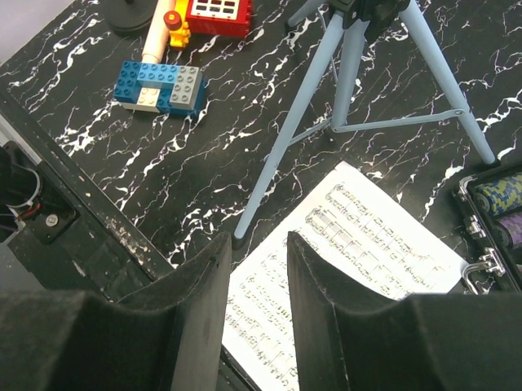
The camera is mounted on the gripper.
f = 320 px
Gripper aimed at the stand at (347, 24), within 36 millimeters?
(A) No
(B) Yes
A
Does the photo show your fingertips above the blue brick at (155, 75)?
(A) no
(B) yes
A
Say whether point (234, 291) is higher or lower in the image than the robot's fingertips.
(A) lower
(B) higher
A
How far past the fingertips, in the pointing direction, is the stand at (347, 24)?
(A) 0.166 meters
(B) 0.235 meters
A
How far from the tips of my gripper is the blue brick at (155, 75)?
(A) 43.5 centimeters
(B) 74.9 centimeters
A
